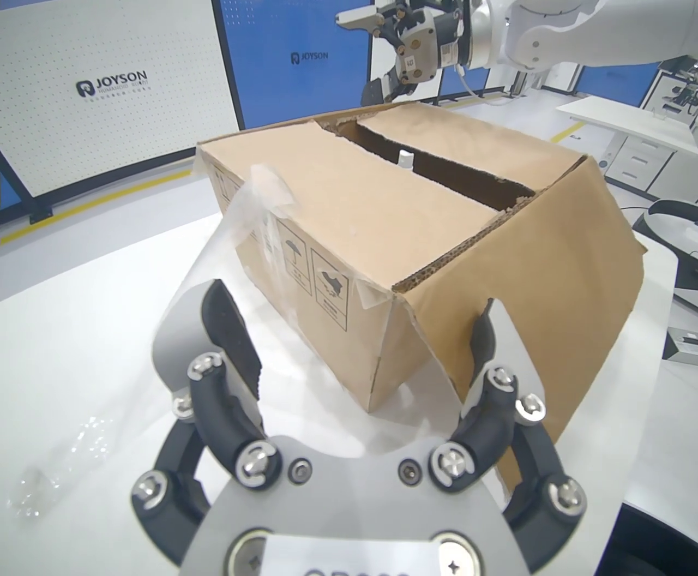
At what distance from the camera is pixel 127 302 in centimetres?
30.1

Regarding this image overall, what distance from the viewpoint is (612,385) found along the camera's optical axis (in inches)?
9.46

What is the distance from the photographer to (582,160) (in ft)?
0.809

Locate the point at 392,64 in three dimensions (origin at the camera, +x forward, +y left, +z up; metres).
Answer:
(2.792, -0.396, 2.488)

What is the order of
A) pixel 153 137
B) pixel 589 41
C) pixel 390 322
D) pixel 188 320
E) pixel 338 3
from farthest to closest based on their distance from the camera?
1. pixel 338 3
2. pixel 153 137
3. pixel 589 41
4. pixel 390 322
5. pixel 188 320

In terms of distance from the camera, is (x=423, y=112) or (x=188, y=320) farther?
(x=423, y=112)

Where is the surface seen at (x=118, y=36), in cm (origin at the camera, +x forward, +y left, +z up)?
(131.1, 138.0, 145.3)

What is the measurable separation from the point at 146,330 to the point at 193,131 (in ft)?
7.417

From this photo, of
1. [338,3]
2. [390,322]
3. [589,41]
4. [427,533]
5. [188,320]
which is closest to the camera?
[427,533]

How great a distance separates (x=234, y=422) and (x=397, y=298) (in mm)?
80

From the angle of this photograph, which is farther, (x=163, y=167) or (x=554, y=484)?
(x=163, y=167)

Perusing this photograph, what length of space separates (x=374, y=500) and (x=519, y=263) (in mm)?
154

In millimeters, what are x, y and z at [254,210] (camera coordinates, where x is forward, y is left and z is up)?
(171, 67, 51)

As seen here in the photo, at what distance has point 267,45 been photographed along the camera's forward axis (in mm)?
1885

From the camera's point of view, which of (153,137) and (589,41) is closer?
(589,41)

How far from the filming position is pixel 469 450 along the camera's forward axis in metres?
0.063

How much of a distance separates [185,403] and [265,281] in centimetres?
21.2

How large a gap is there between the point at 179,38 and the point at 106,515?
2.414m

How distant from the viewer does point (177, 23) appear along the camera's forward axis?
146.3cm

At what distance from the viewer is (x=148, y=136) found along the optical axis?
1715 mm

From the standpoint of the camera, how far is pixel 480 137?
0.926 ft

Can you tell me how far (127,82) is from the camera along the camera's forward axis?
1.469 m

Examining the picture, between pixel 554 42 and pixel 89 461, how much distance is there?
60.7cm
